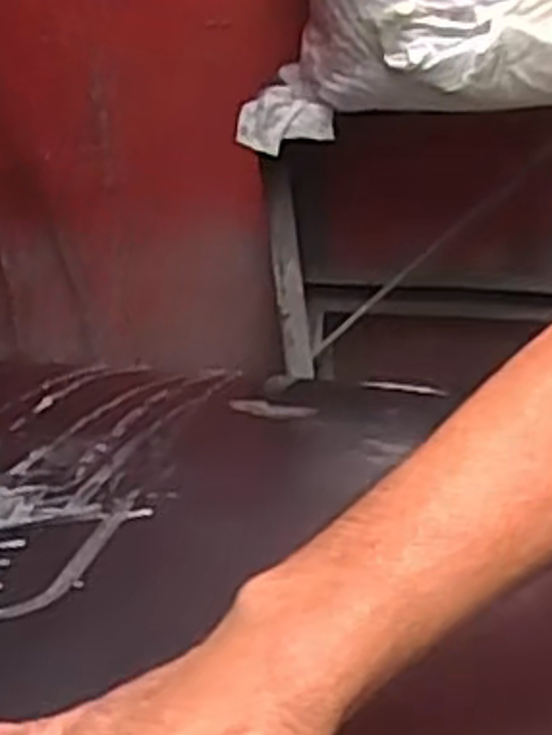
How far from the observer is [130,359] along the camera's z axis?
2455 millimetres

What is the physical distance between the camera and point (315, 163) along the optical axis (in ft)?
5.858

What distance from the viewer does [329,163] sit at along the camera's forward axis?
1784mm

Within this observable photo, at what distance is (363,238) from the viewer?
192.9 centimetres

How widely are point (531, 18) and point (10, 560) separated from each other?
1.125 meters

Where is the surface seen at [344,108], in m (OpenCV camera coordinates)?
(0.104, -0.394, 1.677)

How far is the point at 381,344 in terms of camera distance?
2.035m

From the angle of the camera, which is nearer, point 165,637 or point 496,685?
point 496,685

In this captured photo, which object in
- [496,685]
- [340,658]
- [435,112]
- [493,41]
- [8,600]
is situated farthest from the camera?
[435,112]

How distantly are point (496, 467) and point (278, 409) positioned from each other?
0.576 meters

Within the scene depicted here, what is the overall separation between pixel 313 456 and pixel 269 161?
3.066ft

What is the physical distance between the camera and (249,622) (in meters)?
0.408

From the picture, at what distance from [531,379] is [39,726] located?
0.742 feet

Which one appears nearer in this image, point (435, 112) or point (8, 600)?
point (8, 600)

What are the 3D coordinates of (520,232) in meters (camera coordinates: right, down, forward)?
(0.421, -0.233, 1.895)

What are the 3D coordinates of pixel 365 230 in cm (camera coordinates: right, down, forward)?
(15.5, -23.7, 191.3)

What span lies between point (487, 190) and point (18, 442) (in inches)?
47.65

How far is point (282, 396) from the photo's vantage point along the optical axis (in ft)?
3.234

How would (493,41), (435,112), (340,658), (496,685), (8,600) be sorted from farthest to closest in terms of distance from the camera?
1. (435,112)
2. (493,41)
3. (8,600)
4. (496,685)
5. (340,658)

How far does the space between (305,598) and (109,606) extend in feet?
0.697

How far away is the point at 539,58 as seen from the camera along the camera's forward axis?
1476 millimetres

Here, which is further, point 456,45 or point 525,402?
point 456,45

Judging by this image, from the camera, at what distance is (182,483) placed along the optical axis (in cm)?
69.1
